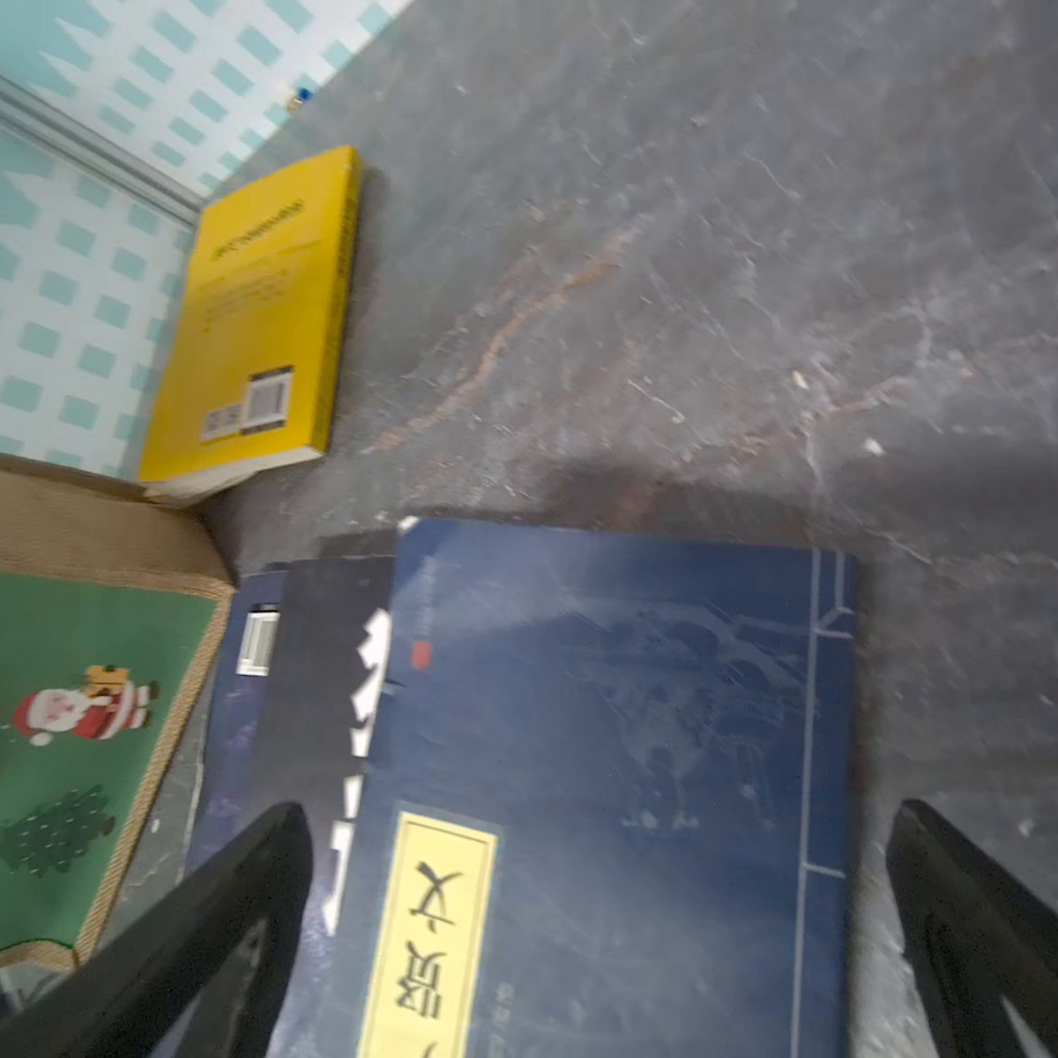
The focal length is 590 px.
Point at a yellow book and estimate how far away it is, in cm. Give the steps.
Location: (242, 413)
Edges: (227, 486), (296, 163)
Size in the image = √((296 − 227)² + (486 − 163)²) = 330 px
Real size ≈ 21.4 cm
Distance = focal length × real size ÷ size in the image = 590 × 21.4 ÷ 330 = 38.3 cm
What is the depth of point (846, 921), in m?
0.13
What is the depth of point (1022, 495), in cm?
13.5
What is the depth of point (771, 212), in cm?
19.6
